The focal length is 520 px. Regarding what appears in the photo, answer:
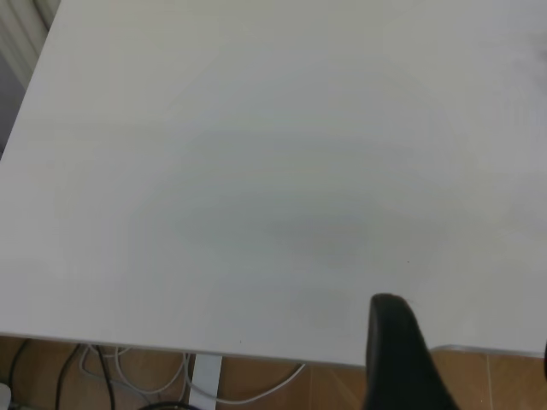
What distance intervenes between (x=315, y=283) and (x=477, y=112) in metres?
0.254

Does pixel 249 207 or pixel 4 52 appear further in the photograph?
pixel 4 52

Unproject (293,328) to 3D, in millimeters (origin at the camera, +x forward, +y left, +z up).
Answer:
(446, -12, -100)

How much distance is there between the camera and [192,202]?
50.2 cm

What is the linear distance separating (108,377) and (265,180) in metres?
0.947

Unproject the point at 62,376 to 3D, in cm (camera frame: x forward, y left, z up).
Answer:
(126.3, 51.7, -39.5)

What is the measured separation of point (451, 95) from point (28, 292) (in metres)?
0.456

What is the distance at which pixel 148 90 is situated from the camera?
564 millimetres

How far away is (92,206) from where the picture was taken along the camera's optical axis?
50.0 centimetres

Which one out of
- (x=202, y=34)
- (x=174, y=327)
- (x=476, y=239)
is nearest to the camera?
(x=174, y=327)

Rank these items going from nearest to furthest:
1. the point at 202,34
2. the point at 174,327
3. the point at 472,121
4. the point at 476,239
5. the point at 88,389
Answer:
the point at 174,327 → the point at 476,239 → the point at 472,121 → the point at 202,34 → the point at 88,389

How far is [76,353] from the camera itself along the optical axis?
1.288m

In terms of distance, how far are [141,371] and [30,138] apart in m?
0.864

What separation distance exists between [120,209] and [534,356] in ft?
1.272

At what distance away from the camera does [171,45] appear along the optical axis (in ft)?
1.944

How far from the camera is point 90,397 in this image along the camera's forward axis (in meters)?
1.241

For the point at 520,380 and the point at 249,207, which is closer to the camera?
the point at 249,207

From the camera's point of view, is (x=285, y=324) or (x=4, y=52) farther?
(x=4, y=52)

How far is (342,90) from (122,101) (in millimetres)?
234

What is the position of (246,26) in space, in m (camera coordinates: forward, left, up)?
(0.604, 0.038, 0.212)

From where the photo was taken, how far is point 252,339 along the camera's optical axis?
442 mm

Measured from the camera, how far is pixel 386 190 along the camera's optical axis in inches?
19.92

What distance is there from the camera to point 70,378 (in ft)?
4.137
